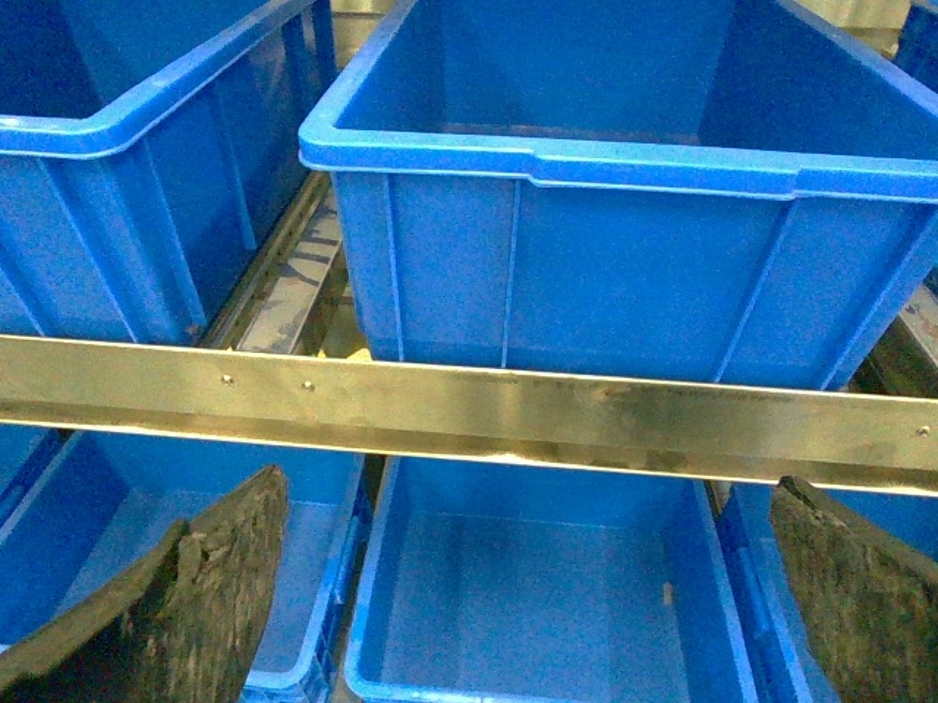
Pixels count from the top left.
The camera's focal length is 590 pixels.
my fingertips and the blue bin at (151, 116): how far apart (centimetres)? Digits only. 32.3
